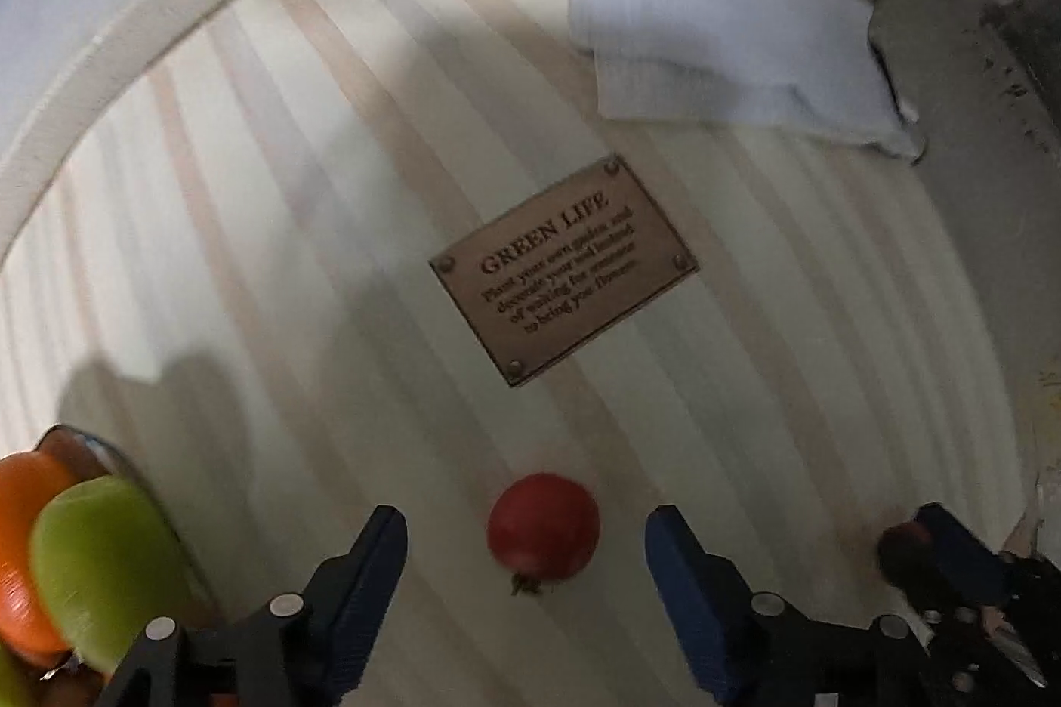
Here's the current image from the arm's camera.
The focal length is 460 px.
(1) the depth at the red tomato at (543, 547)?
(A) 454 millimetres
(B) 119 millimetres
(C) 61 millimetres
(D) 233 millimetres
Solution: B
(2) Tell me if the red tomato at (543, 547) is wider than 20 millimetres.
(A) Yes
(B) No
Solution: A
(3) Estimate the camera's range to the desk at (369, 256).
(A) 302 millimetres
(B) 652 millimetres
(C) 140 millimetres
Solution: C
